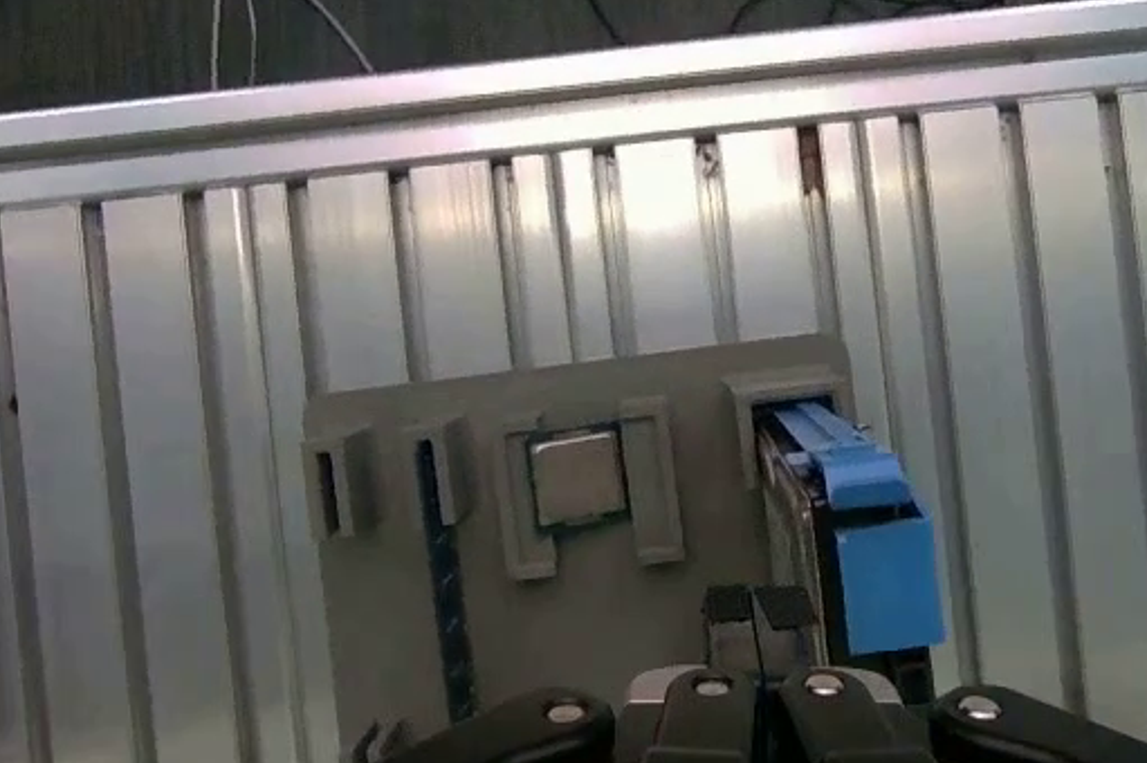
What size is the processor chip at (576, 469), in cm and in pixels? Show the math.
Real size ≈ 3.4 cm
Edges: (572, 431), (582, 523)
Apparent size = √((582 − 572)² + (523 − 431)²) = 93 px
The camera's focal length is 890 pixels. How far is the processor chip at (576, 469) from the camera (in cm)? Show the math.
Depth = focal length × real size / apparent size = 890 × 3.4 / 93 = 32.5 cm
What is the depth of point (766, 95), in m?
0.35
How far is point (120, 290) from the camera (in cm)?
34.1
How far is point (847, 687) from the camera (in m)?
0.12
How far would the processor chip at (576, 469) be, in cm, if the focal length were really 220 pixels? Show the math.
Depth = focal length × real size / apparent size = 220 × 3.4 / 93 = 8.0 cm
